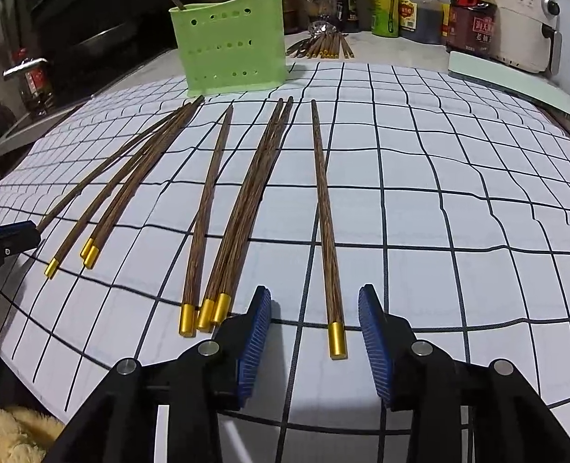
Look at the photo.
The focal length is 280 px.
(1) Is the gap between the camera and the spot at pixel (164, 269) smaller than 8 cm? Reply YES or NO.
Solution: NO
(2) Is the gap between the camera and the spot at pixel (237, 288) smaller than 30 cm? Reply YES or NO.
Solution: YES
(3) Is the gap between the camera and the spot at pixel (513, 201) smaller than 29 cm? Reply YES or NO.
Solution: YES
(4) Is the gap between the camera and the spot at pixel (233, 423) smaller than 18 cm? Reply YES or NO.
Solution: YES
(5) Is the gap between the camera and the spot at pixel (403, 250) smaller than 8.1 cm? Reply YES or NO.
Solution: NO
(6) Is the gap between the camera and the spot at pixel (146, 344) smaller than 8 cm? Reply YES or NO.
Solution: NO
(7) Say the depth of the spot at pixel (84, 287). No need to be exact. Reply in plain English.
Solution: Close to 15 cm.
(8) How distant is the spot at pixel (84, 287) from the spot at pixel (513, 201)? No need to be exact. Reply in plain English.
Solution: It comes to 30 cm.
